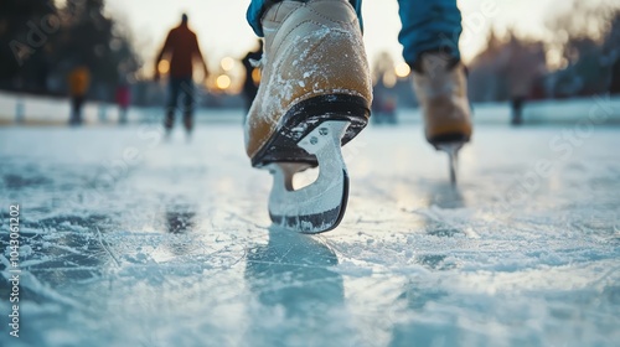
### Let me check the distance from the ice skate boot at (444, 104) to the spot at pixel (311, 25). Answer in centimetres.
48.2 cm

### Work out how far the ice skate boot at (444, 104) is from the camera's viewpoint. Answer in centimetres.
124.7 cm

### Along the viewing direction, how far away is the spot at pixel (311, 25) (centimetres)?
82.8 cm

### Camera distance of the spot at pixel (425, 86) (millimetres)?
1260 mm

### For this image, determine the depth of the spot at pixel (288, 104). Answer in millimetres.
809 mm

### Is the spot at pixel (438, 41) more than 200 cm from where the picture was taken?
no

